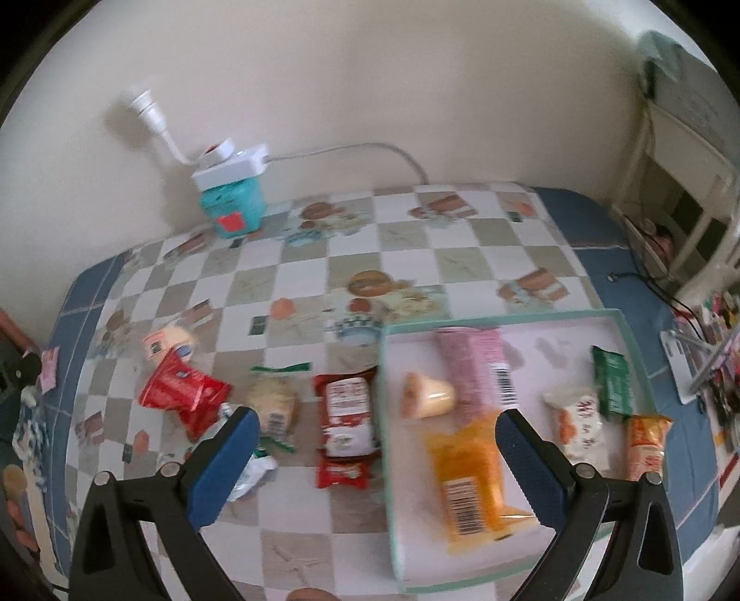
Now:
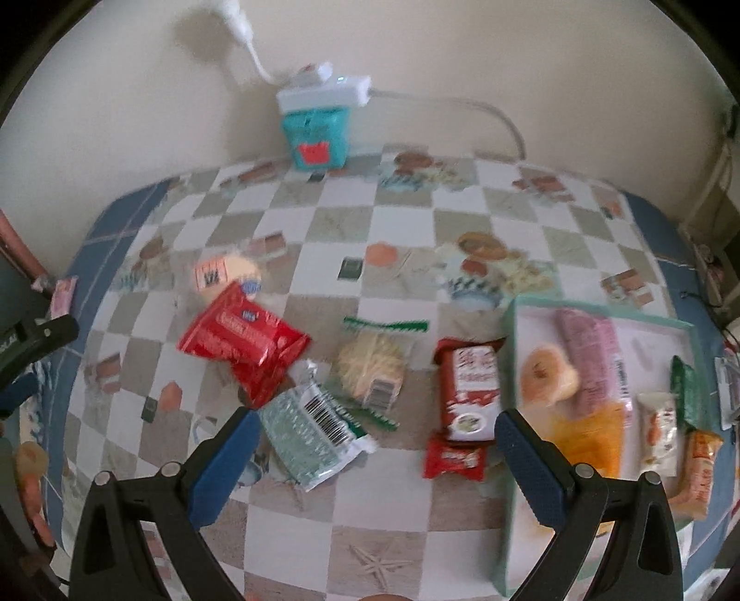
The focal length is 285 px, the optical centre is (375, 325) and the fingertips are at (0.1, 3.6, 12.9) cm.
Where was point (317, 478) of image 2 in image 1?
[237, 491]
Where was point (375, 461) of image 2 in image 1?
[282, 476]
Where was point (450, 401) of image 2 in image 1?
[324, 426]
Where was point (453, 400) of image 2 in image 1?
[327, 424]
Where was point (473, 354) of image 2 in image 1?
[344, 385]
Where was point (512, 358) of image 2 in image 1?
[383, 383]
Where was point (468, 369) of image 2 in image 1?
[341, 398]
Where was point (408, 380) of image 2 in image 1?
[301, 411]
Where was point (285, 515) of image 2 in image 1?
[223, 522]
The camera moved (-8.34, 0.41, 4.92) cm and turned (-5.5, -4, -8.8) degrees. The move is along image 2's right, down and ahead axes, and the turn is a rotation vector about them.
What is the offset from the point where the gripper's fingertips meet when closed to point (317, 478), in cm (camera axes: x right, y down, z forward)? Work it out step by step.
Same point in image 1: (237, 491)
Lens distortion: too large to triangulate
Depth by eye ~ 15.7 cm
Right of the camera ~ -3.6 cm
Down from the camera ~ 9.6 cm
Offset = (right, down, depth) - fingertips = (-3.6, 9.6, 15.7) - (0.1, 3.6, 12.9) = (-3.7, 6.0, 2.8) cm
Is that point where the fingertips would close? no
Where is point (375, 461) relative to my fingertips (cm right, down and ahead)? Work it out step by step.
Same point in image 1: (282, 476)
Lens distortion: too large to triangulate
Depth by eye ~ 18.3 cm
Right of the camera ~ 0.1 cm
Down from the camera ~ 9.5 cm
Offset = (right, down, depth) - fingertips = (0.1, 9.5, 18.3) - (0.1, 3.6, 12.9) = (0.0, 5.9, 5.4) cm
Is that point where the fingertips would close? no
